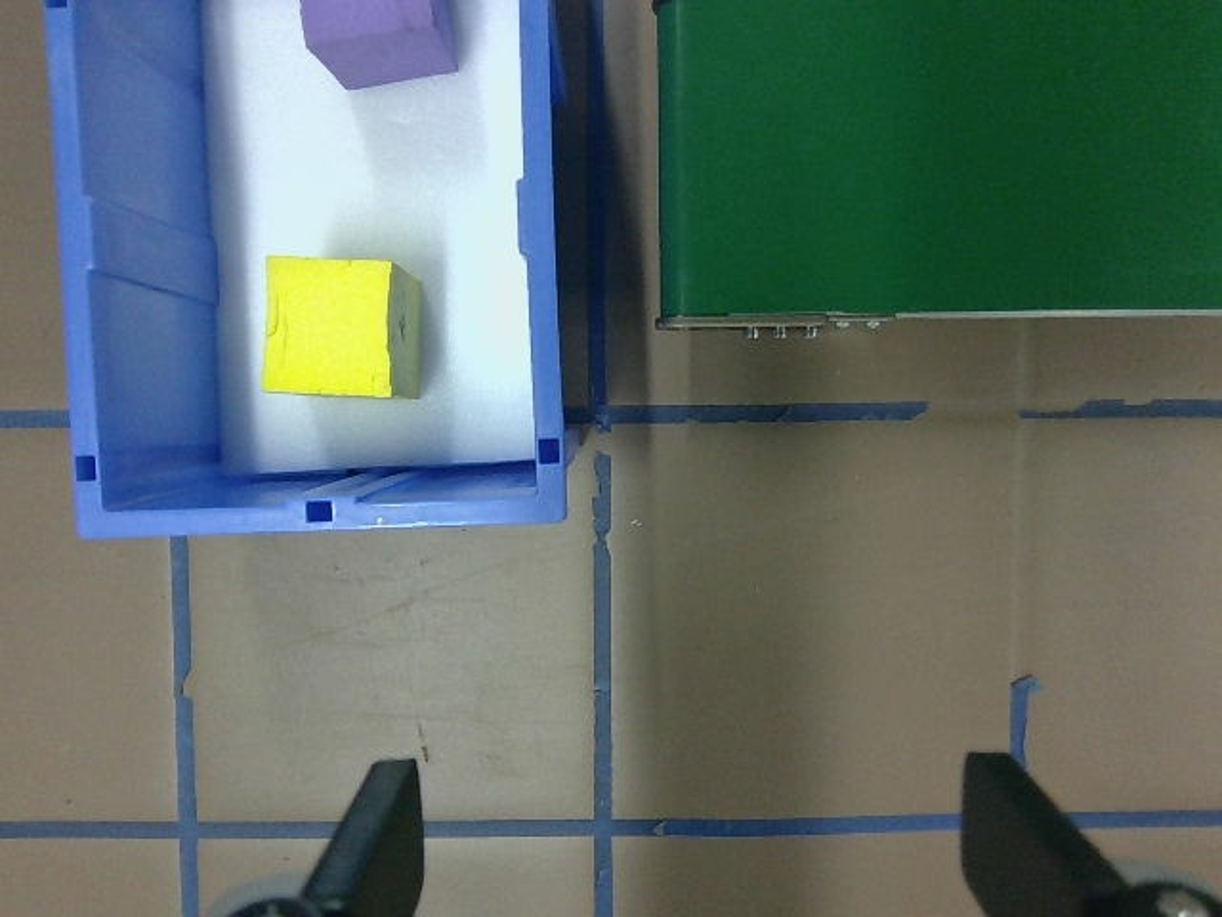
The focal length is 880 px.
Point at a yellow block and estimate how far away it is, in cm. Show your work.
Position in the image: (338, 325)
Edge pixels: (263, 324), (420, 330)
Span in pixels = sqrt((420 - 263)^2 + (330 - 324)^2) = 157 px
Physical span: about 7.4 cm
Depth = focal length * physical span / span in pixels = 880 * 7.4 / 157 = 41.5 cm
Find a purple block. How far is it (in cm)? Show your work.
Position in the image: (375, 35)
Edge pixels: (306, 44), (455, 44)
Span in pixels = 455 - 306 = 149 px
Physical span: about 6.9 cm
Depth = focal length * physical span / span in pixels = 880 * 6.9 / 149 = 40.8 cm
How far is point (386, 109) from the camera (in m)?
0.457
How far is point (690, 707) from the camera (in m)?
0.510
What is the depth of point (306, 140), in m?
0.458
